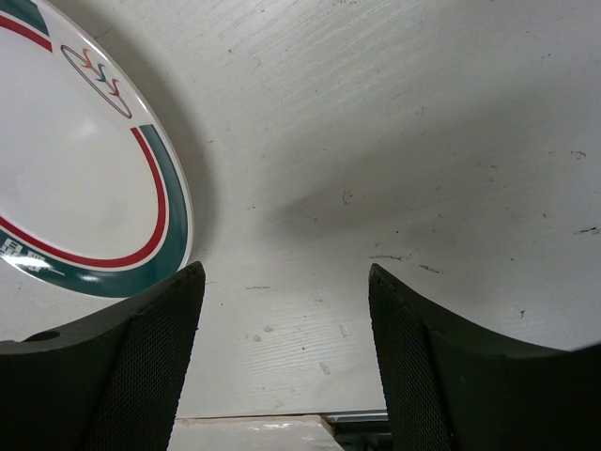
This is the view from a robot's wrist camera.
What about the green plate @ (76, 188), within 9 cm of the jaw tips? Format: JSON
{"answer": false}
